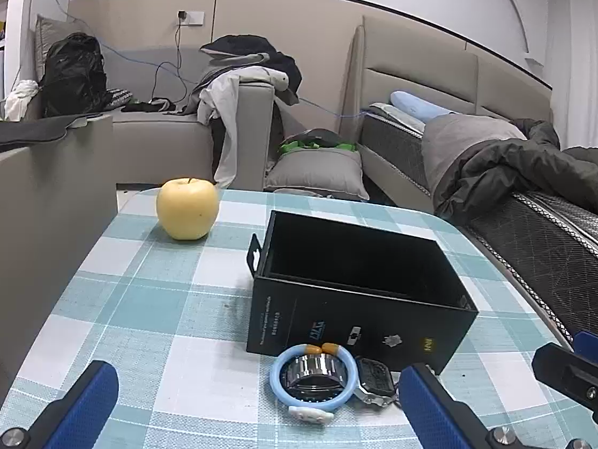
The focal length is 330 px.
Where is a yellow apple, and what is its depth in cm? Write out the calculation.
Pixel: (186, 204)
Opposite edges: (156, 209), (218, 209)
Span in the image = 218 − 156 = 62 px
Actual span ≈ 7.1 cm
Depth = focal length × actual span ÷ span in the image = 330 × 7.1 ÷ 62 = 37.8 cm
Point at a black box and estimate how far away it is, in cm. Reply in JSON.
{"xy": [383, 309], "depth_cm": 21.6}
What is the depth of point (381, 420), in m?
0.21
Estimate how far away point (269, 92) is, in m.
1.21
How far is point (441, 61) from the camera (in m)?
1.53
